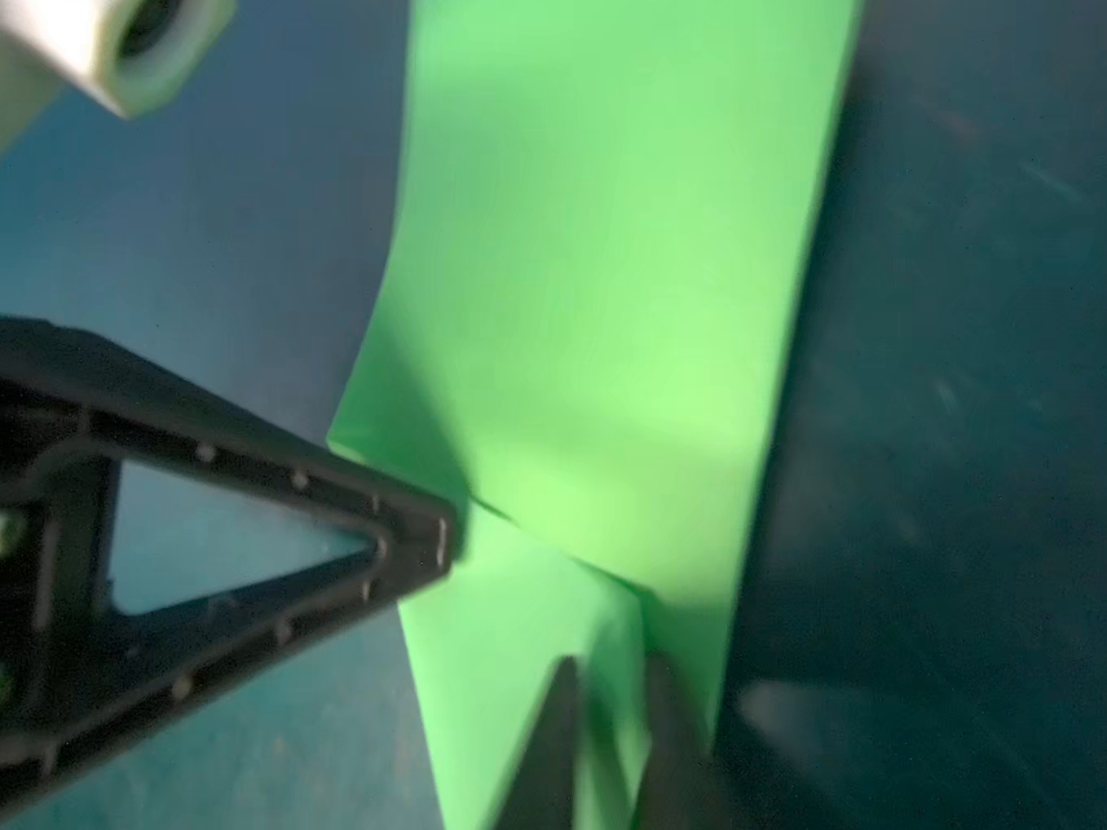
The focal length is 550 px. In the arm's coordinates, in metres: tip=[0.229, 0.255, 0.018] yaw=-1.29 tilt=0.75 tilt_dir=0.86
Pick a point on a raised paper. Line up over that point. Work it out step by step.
Raised paper: at (602, 260)
Where the gripper would land: (596, 689)
Offset right in the image: about 0.000 m
Offset up in the image: about 0.073 m
Image right, in the arm's axes = (cos(yaw), sin(yaw)) = (cos(-1.29), sin(-1.29)) = (0.277, -0.961)
Image up, in the arm's axes = (-sin(yaw), cos(yaw)) = (0.961, 0.277)
Move = offset right * image right + offset up * image up = 0.000 * (0.277, -0.961) + 0.073 * (0.961, 0.277) = (0.070, 0.020) m
Goal = tip + move = (0.229, 0.255) + (0.070, 0.020) = (0.299, 0.275) m
Length of the move = sqrt(0.070^2 + 0.020^2) = 0.073 m
Already lined up (within 0.02 m)? 0.073 >= 0.02, so no
